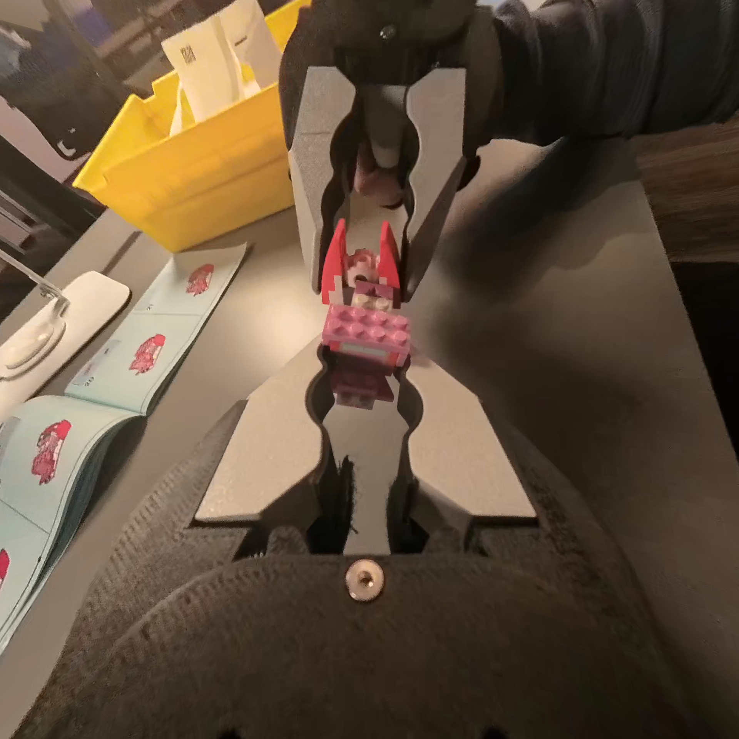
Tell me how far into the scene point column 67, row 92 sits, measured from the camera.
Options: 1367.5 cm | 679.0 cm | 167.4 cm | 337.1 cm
167.4 cm
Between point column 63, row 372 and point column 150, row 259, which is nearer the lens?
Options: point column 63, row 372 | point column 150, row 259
point column 63, row 372
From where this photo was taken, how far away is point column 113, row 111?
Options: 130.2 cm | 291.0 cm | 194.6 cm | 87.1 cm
194.6 cm
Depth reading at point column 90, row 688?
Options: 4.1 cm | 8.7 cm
4.1 cm
